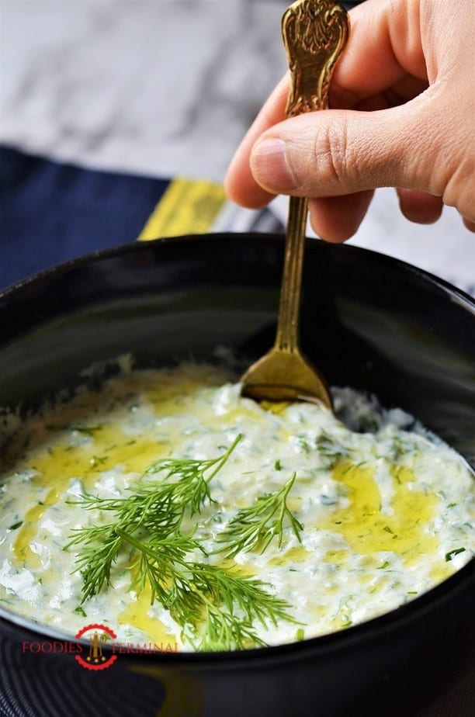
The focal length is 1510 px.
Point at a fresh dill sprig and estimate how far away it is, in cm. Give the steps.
Pixel: (177, 553)
Endpoints: (84, 495), (293, 621)
Size in pixels = sqrt((293 - 84)**2 + (621 - 495)**2) = 244 px
Real size ~ 6.3 cm
Depth = focal length * real size / size in pixels = 1510 * 6.3 / 244 = 39.0 cm
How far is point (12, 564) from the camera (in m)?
0.399
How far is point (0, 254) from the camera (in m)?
0.582
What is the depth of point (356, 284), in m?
0.453
